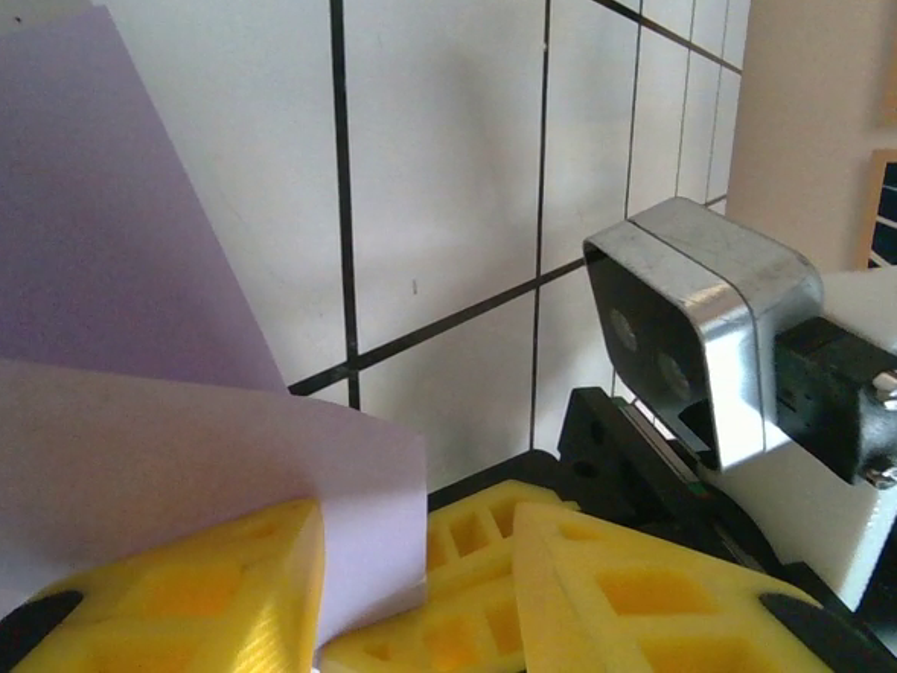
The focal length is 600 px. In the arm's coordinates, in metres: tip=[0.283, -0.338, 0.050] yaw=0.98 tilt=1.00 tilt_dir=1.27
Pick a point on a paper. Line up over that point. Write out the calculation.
Paper: pixel (72, 253)
Spot straight below the gripper: (246, 465)
Error right in the picture ≈ -0.028 m
Error up in the picture ≈ 0.043 m
Picture right, in the arm's axes = (cos(yaw), sin(yaw)) = (cos(0.98), sin(0.98)) = (0.557, 0.830)
Picture up, in the arm's axes = (-sin(yaw), cos(yaw)) = (-0.830, 0.557)
Move = error right × picture right + error up × picture up = -0.028 × (0.557, 0.830) + 0.043 × (-0.830, 0.557) = (-0.051, 0.001) m
Target = tip + move = (0.283, -0.338) + (-0.051, 0.001) = (0.232, -0.337) m
Length of the move = √((-0.051)² + 0.001²) = 0.051 m
Already lined up (within 0.02 m)? 0.051 ≥ 0.02, so no
